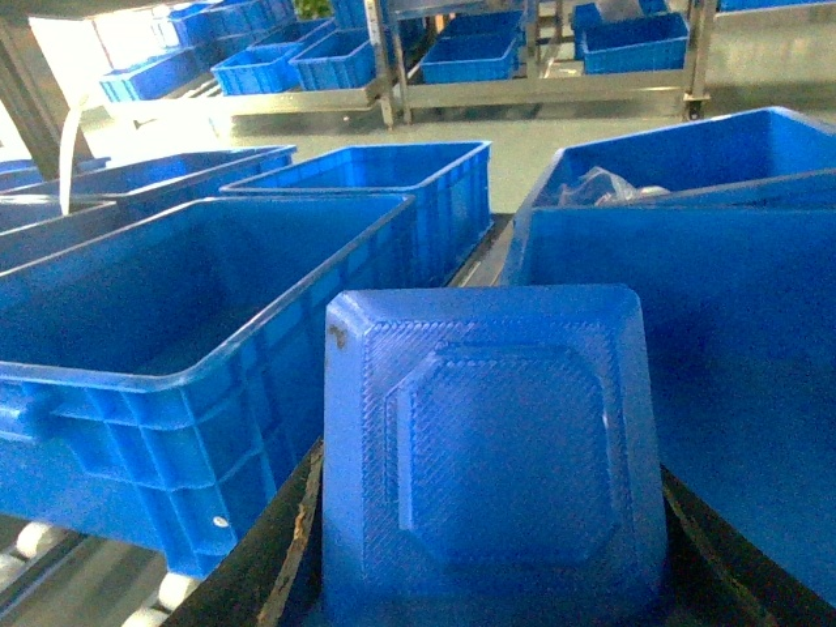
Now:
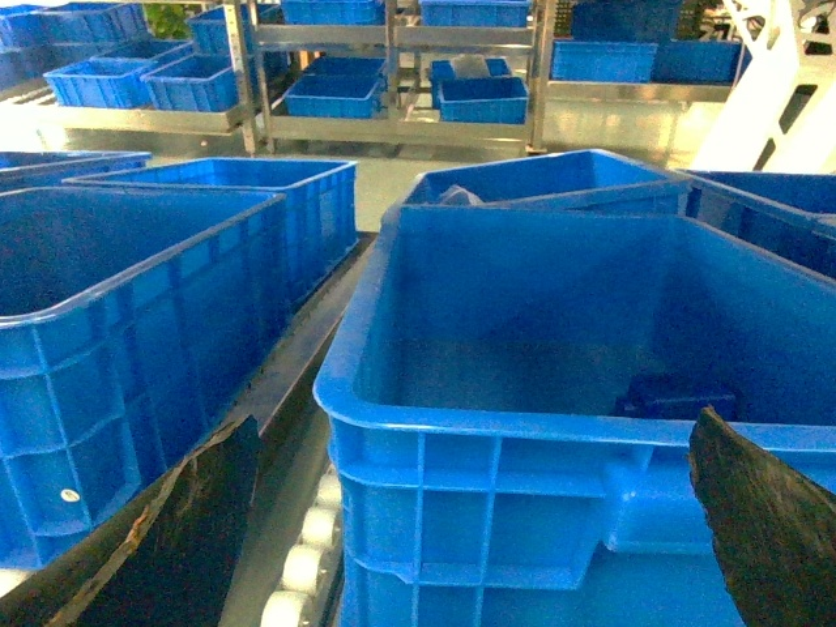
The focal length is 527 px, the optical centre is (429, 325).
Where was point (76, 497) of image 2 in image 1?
[225, 523]
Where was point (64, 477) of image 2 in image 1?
[215, 507]
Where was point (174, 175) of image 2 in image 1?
[315, 168]
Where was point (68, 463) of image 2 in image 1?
[217, 495]
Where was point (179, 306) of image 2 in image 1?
[312, 335]
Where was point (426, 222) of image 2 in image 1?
[561, 226]
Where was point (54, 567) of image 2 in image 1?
on the gripper
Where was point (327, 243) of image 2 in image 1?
[459, 233]
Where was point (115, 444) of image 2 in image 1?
[257, 476]
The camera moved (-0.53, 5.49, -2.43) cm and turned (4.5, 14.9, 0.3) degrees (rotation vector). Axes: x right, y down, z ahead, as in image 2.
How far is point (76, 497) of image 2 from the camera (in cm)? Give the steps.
In image 1: (225, 523)
Lens distortion: small
Corrected for the turn = (225, 523) rotated by (-4.5, -14.9, -0.3) degrees = (35, 610)
Shift in y = 610 - 497 = 113 px
Pixels from centre = 610 - 325 = 285 px
Depth = (focal length * move down - pixels from centre * move ahead) / shift = (527 * 5.49 - 285 * (-2.43)) / 113 = (2893.23 - (-692.55)) / 113 = 3585.78 / 113 = 31.7 cm
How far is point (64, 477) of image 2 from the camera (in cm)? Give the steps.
In image 1: (215, 507)
Lens distortion: small
Corrected for the turn = (215, 507) rotated by (-4.5, -14.9, -0.3) degrees = (21, 591)
Shift in y = 591 - 477 = 114 px
Pixels from centre = 591 - 325 = 266 px
Depth = (focal length * move down - pixels from centre * move ahead) / shift = (527 * 5.49 - 266 * (-2.43)) / 114 = (2893.23 - (-646.38)) / 114 = 3539.61 / 114 = 31.0 cm
